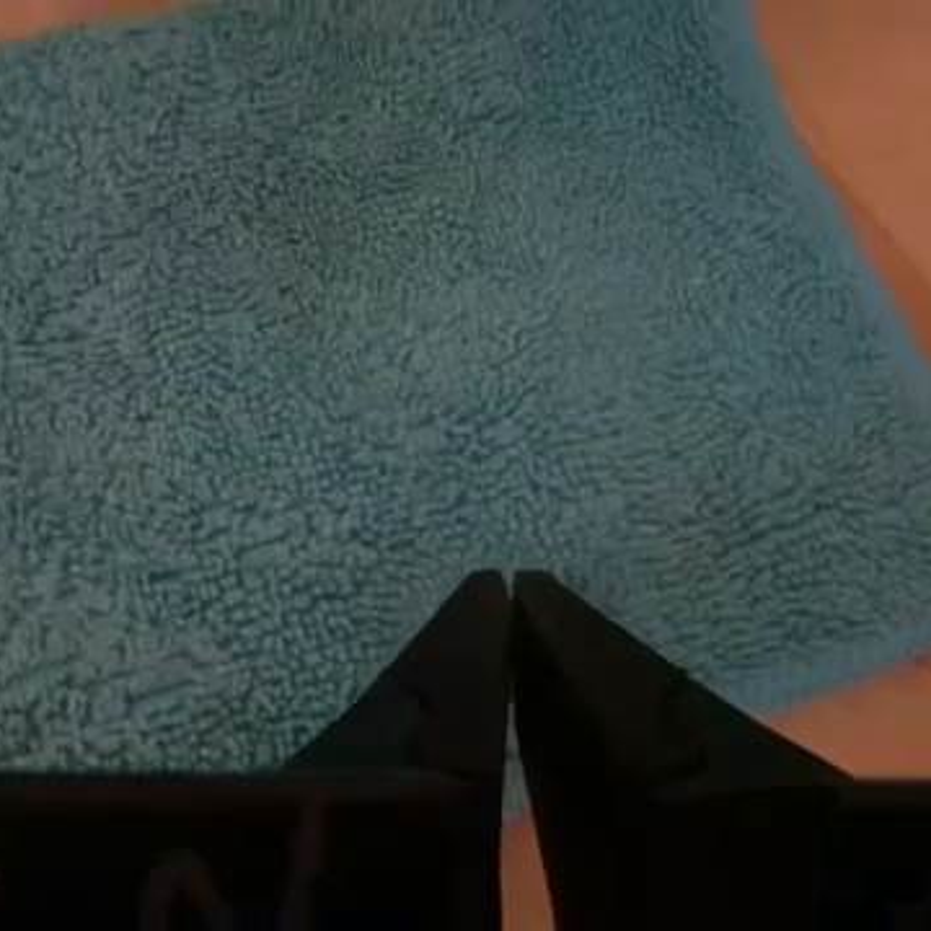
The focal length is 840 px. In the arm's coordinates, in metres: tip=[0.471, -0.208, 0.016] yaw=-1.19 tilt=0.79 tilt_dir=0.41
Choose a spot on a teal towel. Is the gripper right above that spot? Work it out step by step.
Teal towel: at (218, 319)
Going straight down, the gripper lands at: (519, 644)
Offset right in the image: about -0.049 m
Offset up in the image: about 0.053 m
Image right, in the arm's axes = (cos(yaw), sin(yaw)) = (cos(-1.19), sin(-1.19)) = (0.372, -0.928)
Image up, in the arm's axes = (-sin(yaw), cos(yaw)) = (0.928, 0.372)
Move = offset right * image right + offset up * image up = -0.049 * (0.372, -0.928) + 0.053 * (0.928, 0.372) = (0.031, 0.065) m
New position = tip + move = (0.471, -0.208) + (0.031, 0.065) = (0.502, -0.143) m
Distance to move = sqrt(0.031^2 + 0.065^2) = 0.072 m
Lined up (within 0.02 m)? 0.072 >= 0.02, so no
